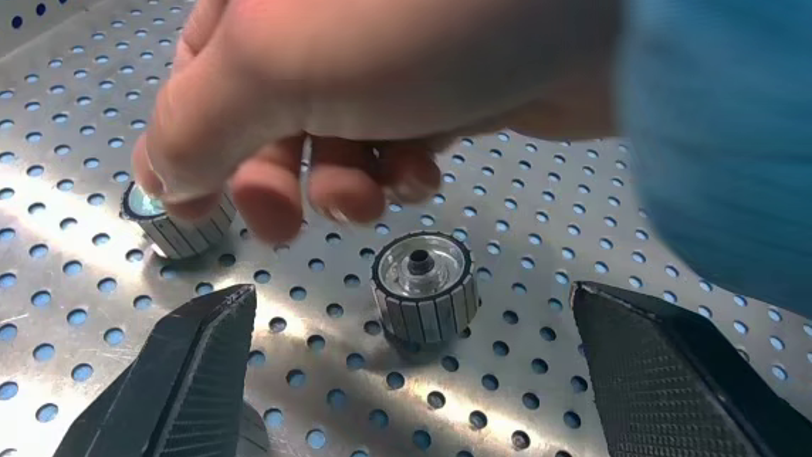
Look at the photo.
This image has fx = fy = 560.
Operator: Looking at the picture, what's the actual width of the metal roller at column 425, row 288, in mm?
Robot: 34 mm
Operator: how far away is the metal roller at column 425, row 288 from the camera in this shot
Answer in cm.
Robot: 19.4 cm
